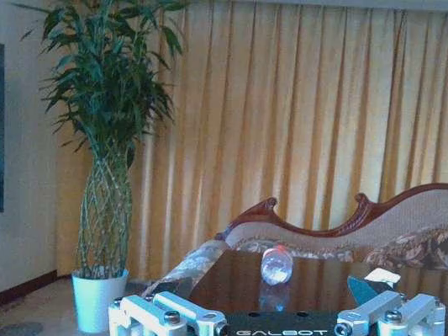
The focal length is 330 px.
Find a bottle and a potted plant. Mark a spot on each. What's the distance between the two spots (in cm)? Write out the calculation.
Bottle: at (276, 264), depth: about 67.7 cm
Potted plant: at (104, 82), depth: about 186.9 cm
Gap in the image plane: about 121.3 cm
Depth gap = 186.9 - 67.7 = 119.2 cm
Straight-line distance = sqrt(gap in the image plane^2 + depth gap^2) = sqrt(121.3^2 + 119.2^2) = 170.1 cm
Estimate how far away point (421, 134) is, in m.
2.577
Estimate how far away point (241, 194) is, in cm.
269.1
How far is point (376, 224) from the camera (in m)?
2.067
